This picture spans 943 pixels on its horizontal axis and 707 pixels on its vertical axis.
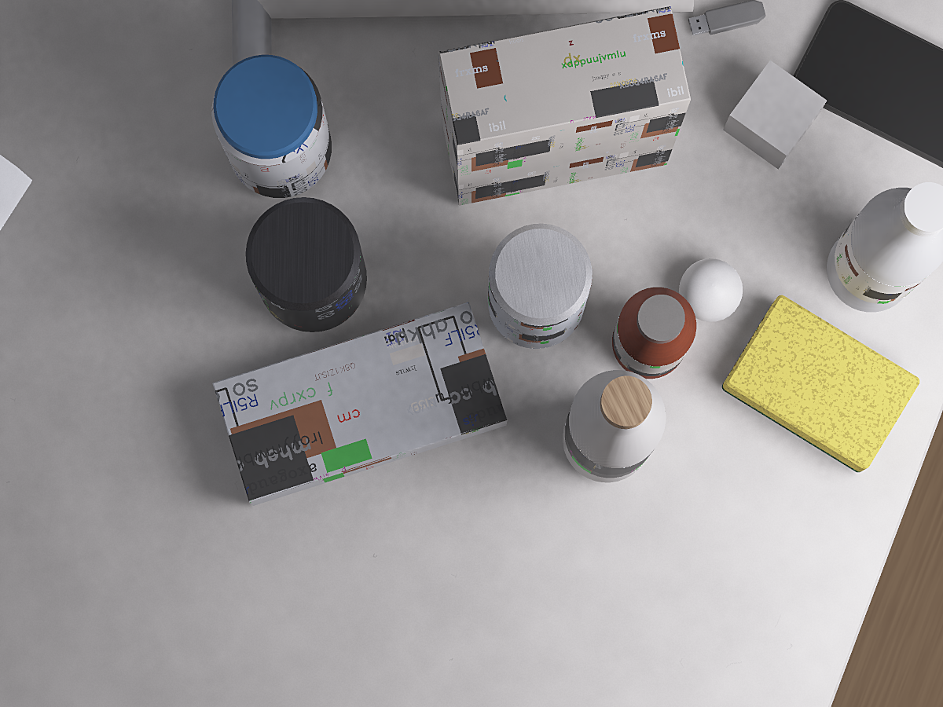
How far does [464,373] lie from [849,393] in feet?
0.846

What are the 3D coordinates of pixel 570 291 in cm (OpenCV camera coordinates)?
(6.3, -4.0, 165.5)

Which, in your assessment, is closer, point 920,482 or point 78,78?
point 78,78

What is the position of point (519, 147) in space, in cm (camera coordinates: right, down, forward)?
(3.0, -12.9, 163.1)

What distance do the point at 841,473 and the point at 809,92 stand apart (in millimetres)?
258

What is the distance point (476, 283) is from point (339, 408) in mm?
133

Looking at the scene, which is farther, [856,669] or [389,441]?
[856,669]

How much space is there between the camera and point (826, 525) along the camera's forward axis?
1758 mm

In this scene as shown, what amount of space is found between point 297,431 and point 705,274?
0.291 meters

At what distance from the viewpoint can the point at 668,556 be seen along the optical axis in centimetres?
175.6

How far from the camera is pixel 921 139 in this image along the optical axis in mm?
1784

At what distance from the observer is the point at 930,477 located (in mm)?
2653

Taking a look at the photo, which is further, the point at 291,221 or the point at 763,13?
the point at 763,13

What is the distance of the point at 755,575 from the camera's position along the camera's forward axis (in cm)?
175.4

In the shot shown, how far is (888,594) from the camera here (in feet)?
8.652

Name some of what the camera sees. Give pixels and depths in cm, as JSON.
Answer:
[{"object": "box", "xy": [563, 104], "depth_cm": 159.0}]

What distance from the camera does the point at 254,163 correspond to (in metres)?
1.671

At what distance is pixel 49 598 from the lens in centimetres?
175.2
